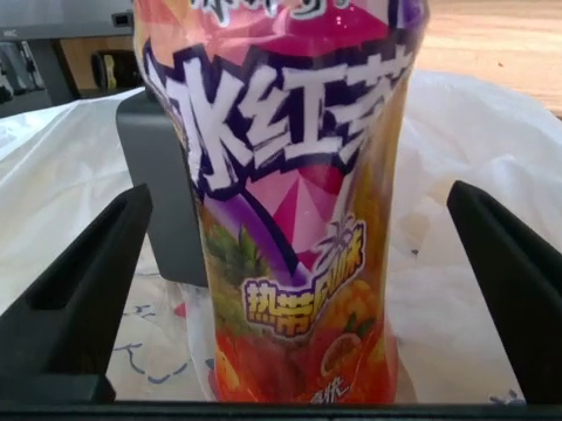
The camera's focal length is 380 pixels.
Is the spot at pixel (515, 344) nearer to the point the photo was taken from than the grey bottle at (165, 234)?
Yes.
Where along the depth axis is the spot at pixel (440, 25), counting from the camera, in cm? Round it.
41
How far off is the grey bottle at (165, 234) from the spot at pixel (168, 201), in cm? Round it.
2
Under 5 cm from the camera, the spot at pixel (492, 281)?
No.
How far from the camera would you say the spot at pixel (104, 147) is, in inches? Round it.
9
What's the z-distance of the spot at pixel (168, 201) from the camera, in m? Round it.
0.16
